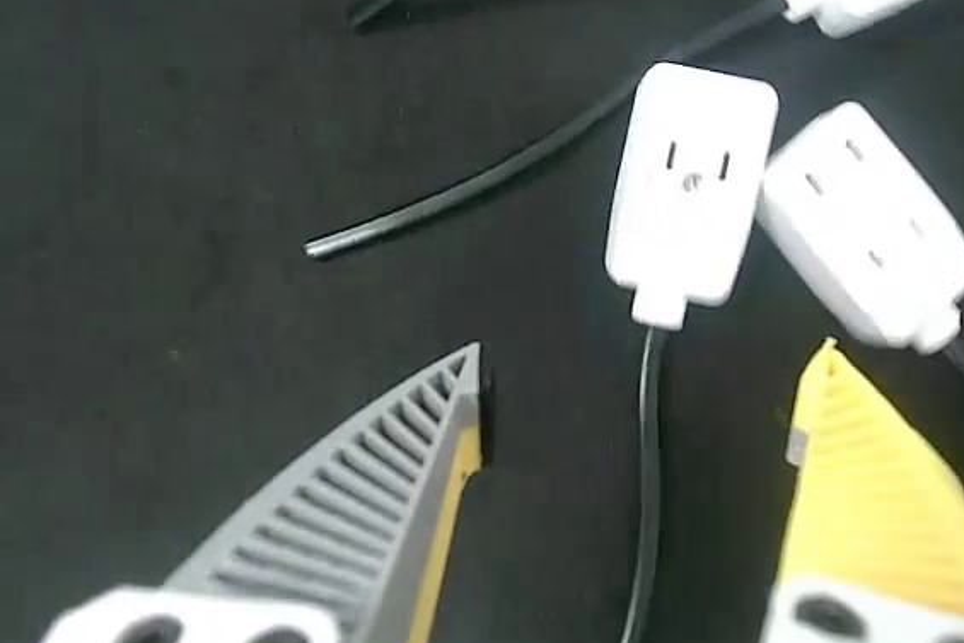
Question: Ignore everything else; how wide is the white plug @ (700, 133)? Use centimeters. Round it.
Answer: 3

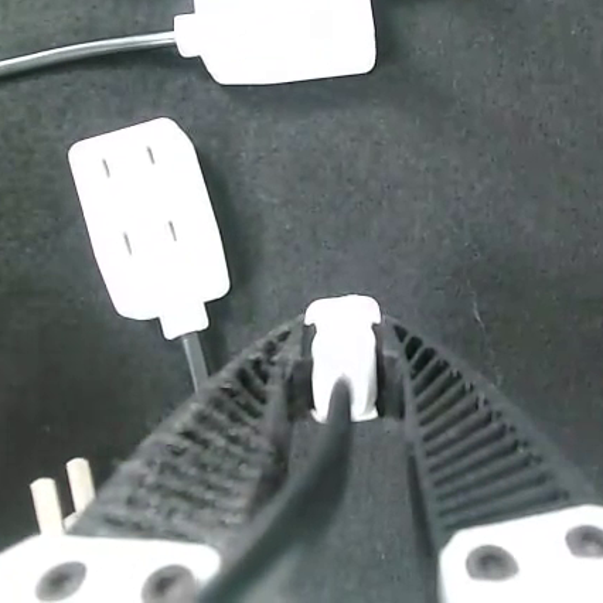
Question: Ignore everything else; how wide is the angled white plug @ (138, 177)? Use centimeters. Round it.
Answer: 3

